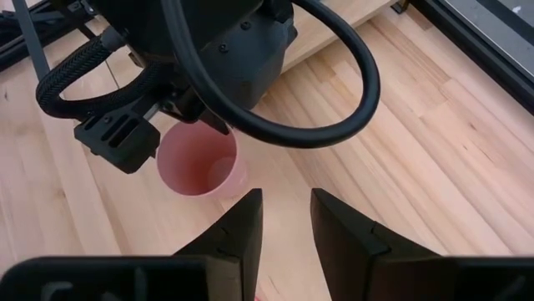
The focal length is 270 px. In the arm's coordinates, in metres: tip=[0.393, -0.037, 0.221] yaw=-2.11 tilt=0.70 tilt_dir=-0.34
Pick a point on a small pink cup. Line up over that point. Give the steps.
Small pink cup: pixel (201, 162)
Where the gripper would land: (305, 228)
Offset right in the picture ~ -0.120 m
Offset up in the picture ~ 0.075 m
Picture right, in the arm's axes = (cos(yaw), sin(yaw)) = (cos(-2.11), sin(-2.11)) = (-0.513, -0.858)
Picture up, in the arm's axes = (-sin(yaw), cos(yaw)) = (0.858, -0.513)
Move = offset right * picture right + offset up * picture up = -0.120 * (-0.513, -0.858) + 0.075 * (0.858, -0.513) = (0.126, 0.064) m
New position = tip + move = (0.393, -0.037) + (0.126, 0.064) = (0.519, 0.027) m
Distance to move = sqrt(0.126**2 + 0.064**2) = 0.141 m
Lined up already (within 0.02 m)? 0.141 >= 0.02, so no
